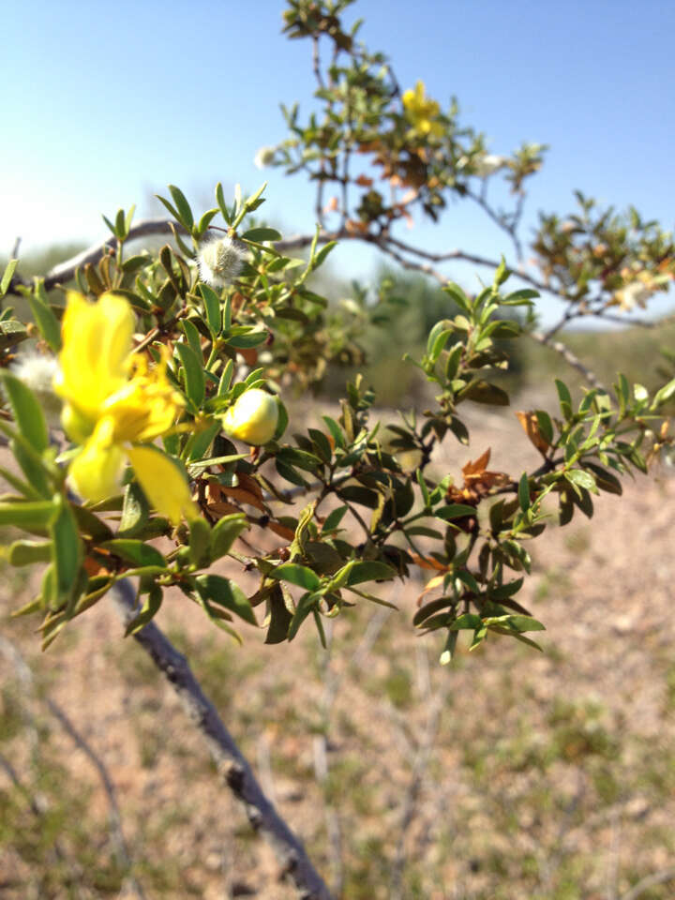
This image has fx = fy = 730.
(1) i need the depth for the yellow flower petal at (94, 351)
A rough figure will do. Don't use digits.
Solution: sixty-seven millimetres
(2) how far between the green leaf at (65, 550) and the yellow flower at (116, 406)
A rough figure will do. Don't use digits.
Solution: fourteen millimetres
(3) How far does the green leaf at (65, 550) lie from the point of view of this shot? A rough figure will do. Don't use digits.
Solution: sixty-one millimetres
